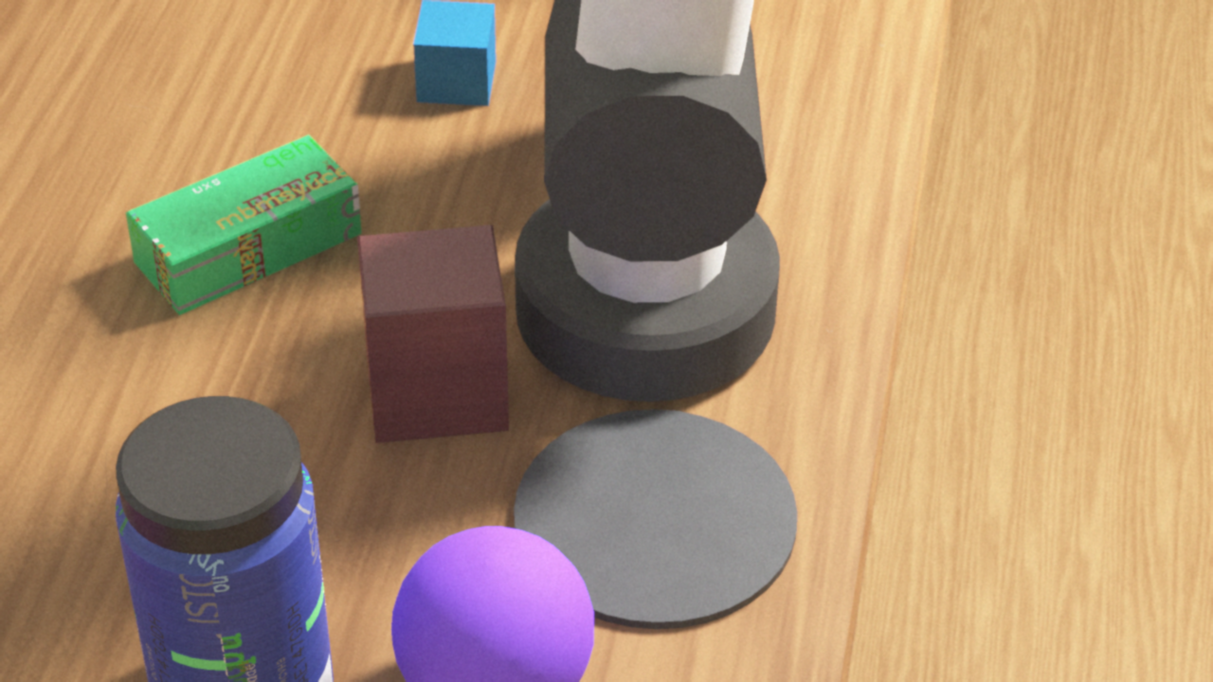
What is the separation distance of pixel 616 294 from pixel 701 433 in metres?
0.061

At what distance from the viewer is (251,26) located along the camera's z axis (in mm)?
1080

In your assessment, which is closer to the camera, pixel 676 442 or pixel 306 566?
pixel 306 566

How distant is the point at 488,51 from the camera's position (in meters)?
1.026

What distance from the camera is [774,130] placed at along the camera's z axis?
1.031 metres

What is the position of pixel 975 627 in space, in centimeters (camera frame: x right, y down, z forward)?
(26.0, 20.2, 169.7)

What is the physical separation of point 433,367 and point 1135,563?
3.242ft

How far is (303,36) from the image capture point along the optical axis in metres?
1.075

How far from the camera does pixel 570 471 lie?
88.3 centimetres

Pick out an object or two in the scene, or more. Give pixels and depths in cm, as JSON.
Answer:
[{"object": "ball", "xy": [493, 612], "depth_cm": 76.0}, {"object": "jar", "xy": [222, 546], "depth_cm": 71.8}]

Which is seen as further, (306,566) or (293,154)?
(293,154)

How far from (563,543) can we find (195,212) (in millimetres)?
210

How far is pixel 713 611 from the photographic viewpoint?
2.743 ft

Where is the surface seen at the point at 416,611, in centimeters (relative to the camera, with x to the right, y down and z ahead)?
(-6.1, 8.6, 77.0)

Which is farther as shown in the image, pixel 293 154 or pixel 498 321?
pixel 293 154

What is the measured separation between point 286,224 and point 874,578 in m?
0.868

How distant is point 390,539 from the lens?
86.3 cm

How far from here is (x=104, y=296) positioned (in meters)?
0.953
